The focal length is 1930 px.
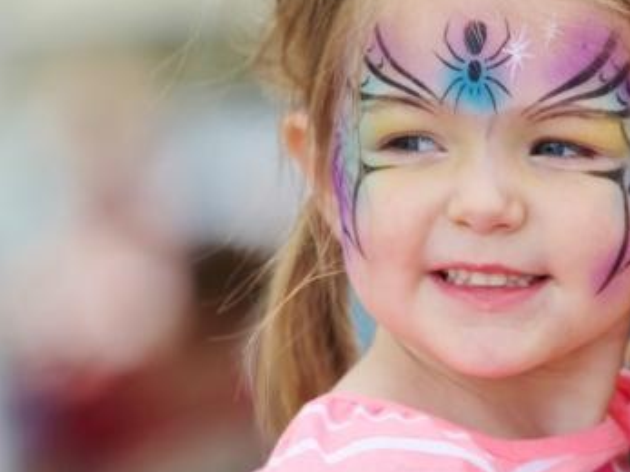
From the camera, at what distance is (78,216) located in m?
6.65

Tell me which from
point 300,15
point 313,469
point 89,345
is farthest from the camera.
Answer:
point 89,345

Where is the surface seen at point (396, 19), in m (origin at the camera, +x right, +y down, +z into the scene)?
(0.09, -0.25, 2.24)

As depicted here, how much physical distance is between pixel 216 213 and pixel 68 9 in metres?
1.28

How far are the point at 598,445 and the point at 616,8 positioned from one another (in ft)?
1.70

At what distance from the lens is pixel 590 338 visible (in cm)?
224

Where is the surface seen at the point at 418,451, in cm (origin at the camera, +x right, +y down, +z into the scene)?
(11, 23, 207)

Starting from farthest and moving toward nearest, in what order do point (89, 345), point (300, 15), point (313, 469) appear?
point (89, 345) → point (300, 15) → point (313, 469)

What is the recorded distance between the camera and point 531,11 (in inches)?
85.9

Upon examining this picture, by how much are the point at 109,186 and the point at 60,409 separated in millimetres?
870

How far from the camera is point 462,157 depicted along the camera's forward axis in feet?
7.15

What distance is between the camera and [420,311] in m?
2.19

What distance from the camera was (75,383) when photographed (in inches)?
246

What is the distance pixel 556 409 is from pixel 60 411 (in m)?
4.11

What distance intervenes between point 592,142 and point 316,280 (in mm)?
545

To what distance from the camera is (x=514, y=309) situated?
217 cm

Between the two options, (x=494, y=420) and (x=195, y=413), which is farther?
(x=195, y=413)

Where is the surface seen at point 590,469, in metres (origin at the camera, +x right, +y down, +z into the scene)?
(0.33, 0.28, 2.26)

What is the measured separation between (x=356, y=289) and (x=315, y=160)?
19 centimetres

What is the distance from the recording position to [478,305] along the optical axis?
85.5 inches

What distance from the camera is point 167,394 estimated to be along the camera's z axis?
6.39 metres

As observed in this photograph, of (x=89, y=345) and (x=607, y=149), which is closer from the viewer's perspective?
(x=607, y=149)

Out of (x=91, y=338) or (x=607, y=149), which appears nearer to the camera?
(x=607, y=149)
